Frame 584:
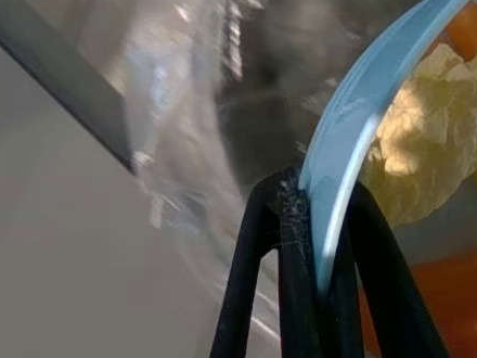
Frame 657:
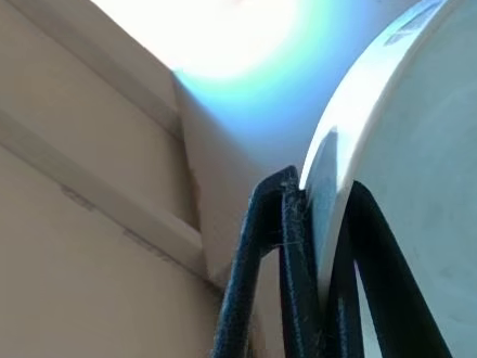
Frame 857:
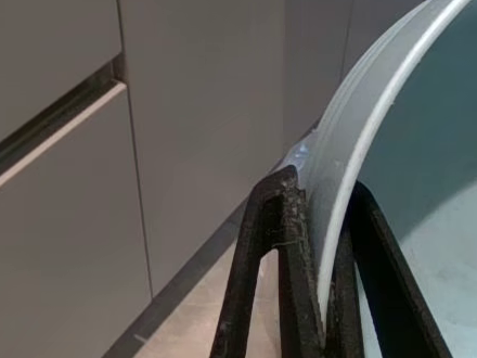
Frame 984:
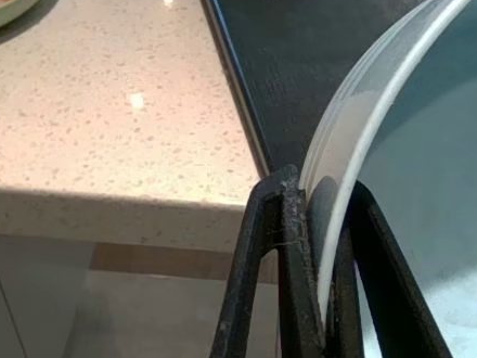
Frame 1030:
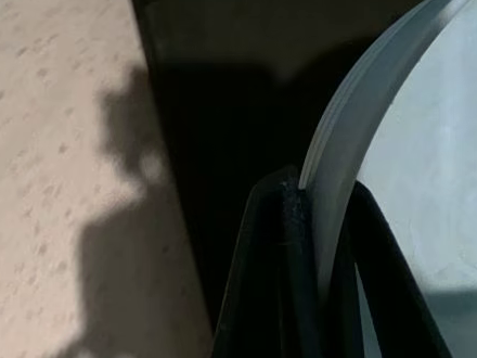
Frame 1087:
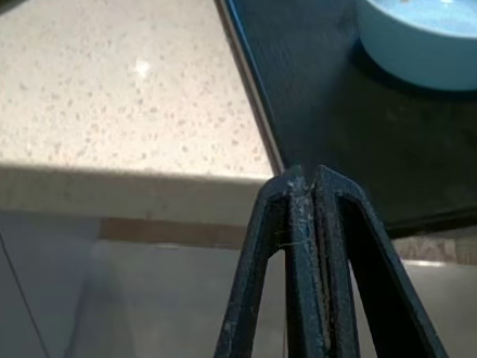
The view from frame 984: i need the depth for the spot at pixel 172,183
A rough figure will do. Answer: 0.38 m.
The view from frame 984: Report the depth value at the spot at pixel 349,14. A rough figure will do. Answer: 0.50 m.
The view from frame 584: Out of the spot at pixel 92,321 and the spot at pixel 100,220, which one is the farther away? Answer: The spot at pixel 100,220.
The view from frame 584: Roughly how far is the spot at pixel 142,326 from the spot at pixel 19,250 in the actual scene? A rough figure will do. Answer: 0.08 m.
